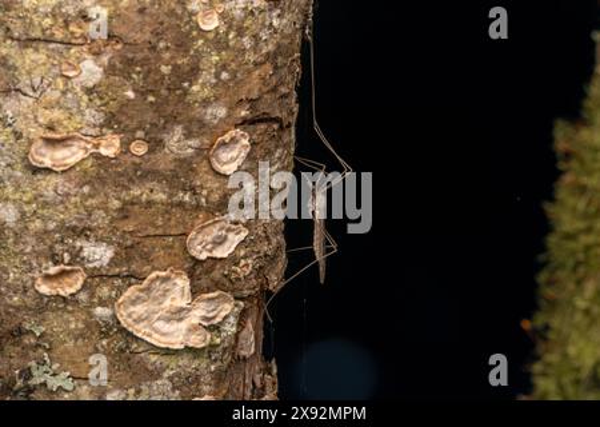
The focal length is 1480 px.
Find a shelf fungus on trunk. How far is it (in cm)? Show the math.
Position in the image: (171, 311)
Edge pixels: (115, 306), (227, 315)
Size in pixels = √((227 - 115)² + (315 - 306)²) = 112 px
Actual size ≈ 2.1 cm
Depth = focal length · actual size / size in pixels = 1480 · 2.1 / 112 = 27.8 cm
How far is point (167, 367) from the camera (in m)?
0.281
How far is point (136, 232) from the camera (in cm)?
27.4
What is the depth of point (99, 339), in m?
0.277
